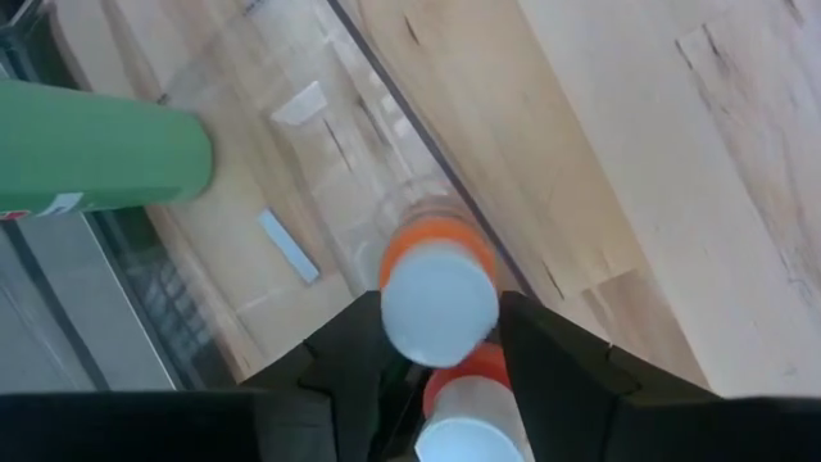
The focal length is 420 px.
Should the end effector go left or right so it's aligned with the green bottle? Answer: left
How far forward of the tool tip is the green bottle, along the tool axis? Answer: 2.5 inches
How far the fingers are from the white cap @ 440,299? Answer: 0.8 inches
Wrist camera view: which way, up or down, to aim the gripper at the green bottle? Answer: up
